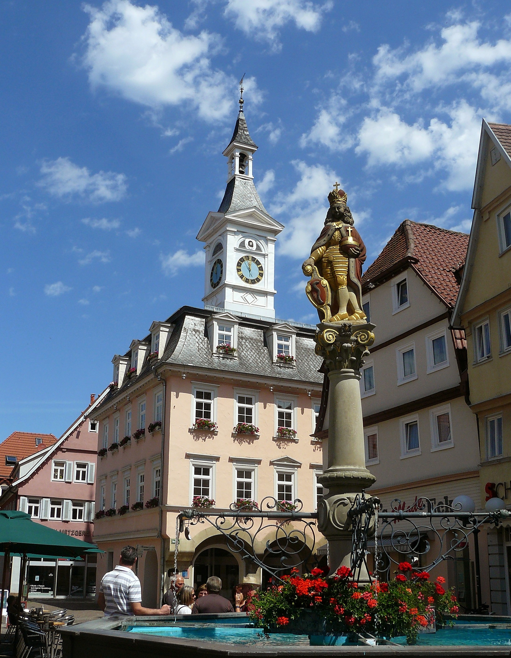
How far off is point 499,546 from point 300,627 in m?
13.1

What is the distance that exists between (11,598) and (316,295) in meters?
11.0

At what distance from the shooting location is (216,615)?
397 inches

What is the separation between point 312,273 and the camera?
10.7 meters

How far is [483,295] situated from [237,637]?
14.9 meters

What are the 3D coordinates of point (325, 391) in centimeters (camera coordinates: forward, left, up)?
(2759, -260, -234)

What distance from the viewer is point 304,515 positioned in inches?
359

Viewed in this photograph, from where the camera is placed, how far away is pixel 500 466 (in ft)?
62.1

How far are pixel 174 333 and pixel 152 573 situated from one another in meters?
11.4

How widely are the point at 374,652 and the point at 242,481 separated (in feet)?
95.6

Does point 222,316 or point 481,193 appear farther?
point 222,316

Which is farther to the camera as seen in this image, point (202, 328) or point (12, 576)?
point (12, 576)

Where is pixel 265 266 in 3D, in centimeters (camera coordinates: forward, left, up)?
(4897, -64, 417)

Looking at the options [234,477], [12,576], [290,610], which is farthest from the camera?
[12,576]

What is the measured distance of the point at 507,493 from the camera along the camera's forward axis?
60.4 feet

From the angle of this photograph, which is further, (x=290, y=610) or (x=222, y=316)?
(x=222, y=316)

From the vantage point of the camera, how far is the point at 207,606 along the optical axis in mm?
10672

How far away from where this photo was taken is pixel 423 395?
2325 centimetres

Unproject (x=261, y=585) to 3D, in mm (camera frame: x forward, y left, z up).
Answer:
(32969, -286, -11451)

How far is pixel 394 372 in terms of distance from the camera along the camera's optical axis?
983 inches

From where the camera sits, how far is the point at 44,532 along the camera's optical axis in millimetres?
14250

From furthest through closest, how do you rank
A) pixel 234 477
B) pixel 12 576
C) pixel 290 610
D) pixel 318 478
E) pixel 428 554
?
pixel 12 576
pixel 234 477
pixel 428 554
pixel 318 478
pixel 290 610

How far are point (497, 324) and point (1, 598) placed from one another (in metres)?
14.1
